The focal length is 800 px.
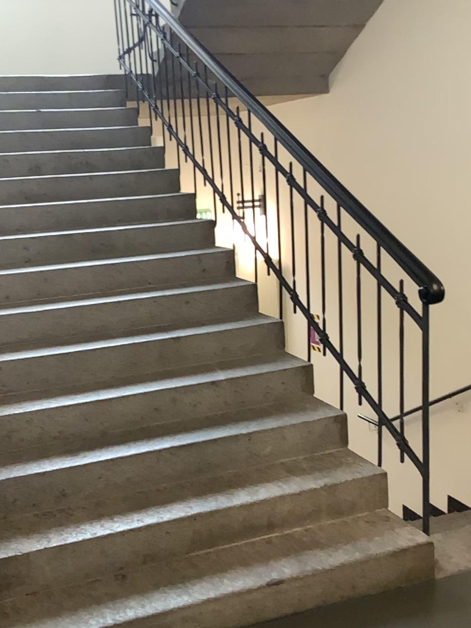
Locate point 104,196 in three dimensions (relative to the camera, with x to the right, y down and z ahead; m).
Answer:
(-0.79, -0.70, 4.79)

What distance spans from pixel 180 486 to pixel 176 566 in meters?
0.34

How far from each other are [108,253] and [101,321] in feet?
2.04

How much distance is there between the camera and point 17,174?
4.85 metres

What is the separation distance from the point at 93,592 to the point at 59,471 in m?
0.55

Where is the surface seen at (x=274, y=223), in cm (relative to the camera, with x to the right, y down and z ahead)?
(20, -46, 408)

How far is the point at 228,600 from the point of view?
2.63m

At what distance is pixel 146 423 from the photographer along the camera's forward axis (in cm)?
332

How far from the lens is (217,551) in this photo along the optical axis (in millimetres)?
2878

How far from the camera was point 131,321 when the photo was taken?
12.7 ft

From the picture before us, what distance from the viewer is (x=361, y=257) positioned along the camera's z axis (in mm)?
3354

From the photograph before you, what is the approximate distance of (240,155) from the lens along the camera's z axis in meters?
4.47

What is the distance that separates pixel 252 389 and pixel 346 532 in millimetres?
807

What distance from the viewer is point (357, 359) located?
11.3ft

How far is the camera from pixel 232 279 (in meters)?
4.33

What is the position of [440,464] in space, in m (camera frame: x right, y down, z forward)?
(0.92, 0.67, 3.61)
